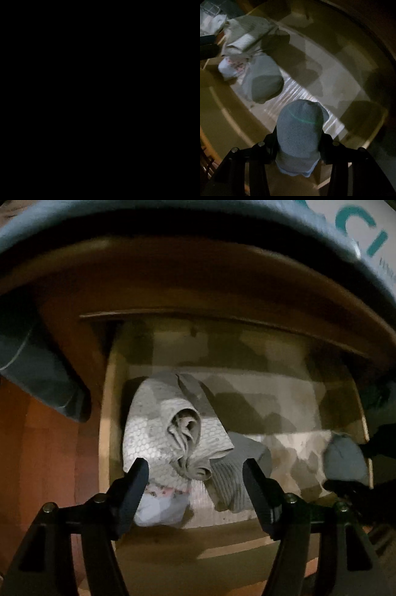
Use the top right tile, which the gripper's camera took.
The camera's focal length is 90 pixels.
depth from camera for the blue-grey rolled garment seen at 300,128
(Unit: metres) 0.082 metres
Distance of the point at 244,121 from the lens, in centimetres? 16.4 centimetres
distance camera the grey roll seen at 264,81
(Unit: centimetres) 18.5 centimetres
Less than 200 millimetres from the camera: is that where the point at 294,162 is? yes
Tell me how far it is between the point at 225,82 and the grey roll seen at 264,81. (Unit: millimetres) 138 millimetres
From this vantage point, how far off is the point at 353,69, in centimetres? 21.1 centimetres
